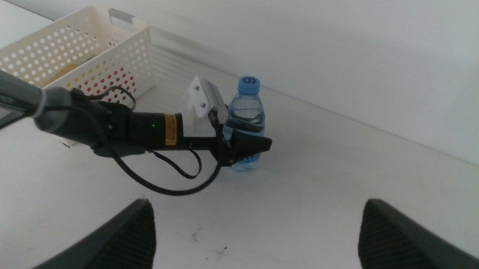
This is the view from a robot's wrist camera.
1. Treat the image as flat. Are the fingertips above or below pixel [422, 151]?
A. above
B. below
B.
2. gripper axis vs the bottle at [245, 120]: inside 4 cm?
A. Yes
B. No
B.
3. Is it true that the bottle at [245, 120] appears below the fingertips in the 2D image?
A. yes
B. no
B.
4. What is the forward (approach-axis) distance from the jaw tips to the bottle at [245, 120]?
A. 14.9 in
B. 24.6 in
A.
